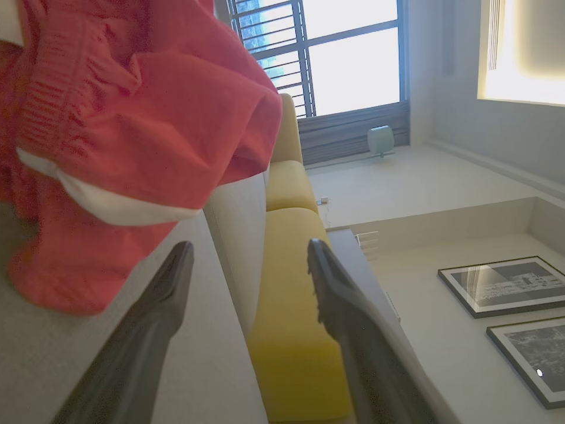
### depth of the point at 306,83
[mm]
3165 mm

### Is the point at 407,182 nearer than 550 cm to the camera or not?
yes

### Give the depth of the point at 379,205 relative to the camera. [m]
2.139 m

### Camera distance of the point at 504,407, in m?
1.153 m

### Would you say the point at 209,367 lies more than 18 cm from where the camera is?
yes

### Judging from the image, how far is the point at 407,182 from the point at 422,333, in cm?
131.4 cm

